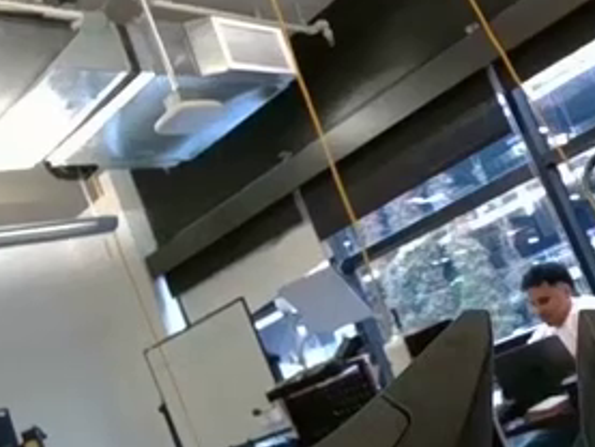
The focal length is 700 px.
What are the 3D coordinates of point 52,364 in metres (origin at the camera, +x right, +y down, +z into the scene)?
(-1.328, 0.788, 4.263)

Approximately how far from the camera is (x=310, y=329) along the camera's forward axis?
143.38 inches

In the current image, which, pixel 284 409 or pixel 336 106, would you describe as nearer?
pixel 284 409

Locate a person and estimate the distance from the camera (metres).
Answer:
[553, 297], 2.775 metres

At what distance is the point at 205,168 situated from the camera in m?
4.40

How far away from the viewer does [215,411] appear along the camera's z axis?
365.2 centimetres

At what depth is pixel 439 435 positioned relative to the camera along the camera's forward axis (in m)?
0.07

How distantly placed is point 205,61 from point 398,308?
1.64m

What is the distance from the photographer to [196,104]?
131.49 inches

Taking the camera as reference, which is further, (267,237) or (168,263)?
(168,263)

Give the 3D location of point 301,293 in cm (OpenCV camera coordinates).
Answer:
(3.7, 35.9, 366.4)

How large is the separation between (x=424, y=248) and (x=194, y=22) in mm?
1572

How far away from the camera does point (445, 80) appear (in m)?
3.16

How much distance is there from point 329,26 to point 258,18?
37.6 cm

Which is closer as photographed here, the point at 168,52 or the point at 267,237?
the point at 168,52

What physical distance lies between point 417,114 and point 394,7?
1.853 ft

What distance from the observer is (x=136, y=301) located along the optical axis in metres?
4.71

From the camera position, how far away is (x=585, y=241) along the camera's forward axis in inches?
122.38
